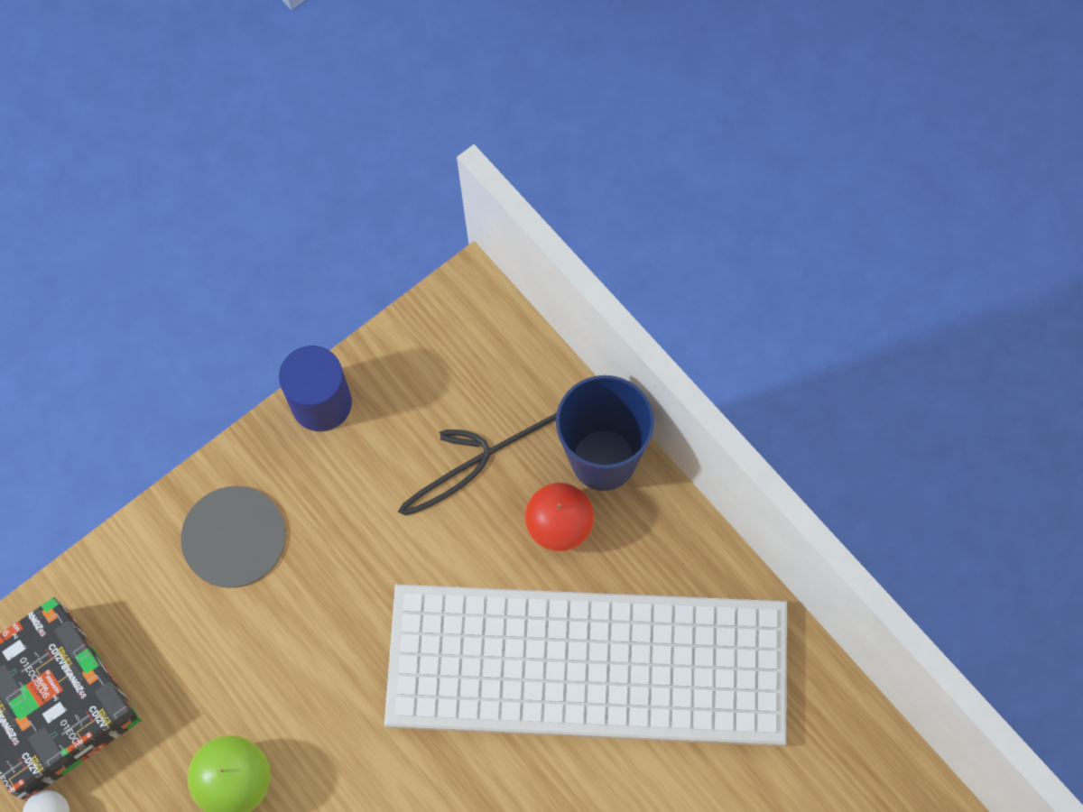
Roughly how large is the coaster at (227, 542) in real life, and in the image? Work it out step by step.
True size ≈ 9.7 cm
Endpoints: (196, 574), (270, 499)
Size in the image = √((270 − 196)² + (574 − 499)²) = 105 px
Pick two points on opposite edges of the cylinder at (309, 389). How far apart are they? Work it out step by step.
True size ≈ 5.6 cm
Endpoints: (286, 398), (344, 378)
Size in the image = √((344 − 286)² + (398 − 378)²) = 61 px
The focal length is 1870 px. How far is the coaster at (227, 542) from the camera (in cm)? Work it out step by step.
Distance = focal length × true size / size in the image = 1870 × 9.7 / 105 = 172.8 cm
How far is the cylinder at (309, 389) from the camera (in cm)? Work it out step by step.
Distance = focal length × true size / size in the image = 1870 × 5.6 / 61 = 171.7 cm
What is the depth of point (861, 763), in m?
1.662
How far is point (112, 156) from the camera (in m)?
2.831
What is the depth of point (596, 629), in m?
1.691
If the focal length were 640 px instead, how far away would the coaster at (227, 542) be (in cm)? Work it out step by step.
Distance = focal length × true size / size in the image = 640 × 9.7 / 105 = 59.1 cm
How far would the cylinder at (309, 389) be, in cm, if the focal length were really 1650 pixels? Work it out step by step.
Distance = focal length × true size / size in the image = 1650 × 5.6 / 61 = 151.5 cm
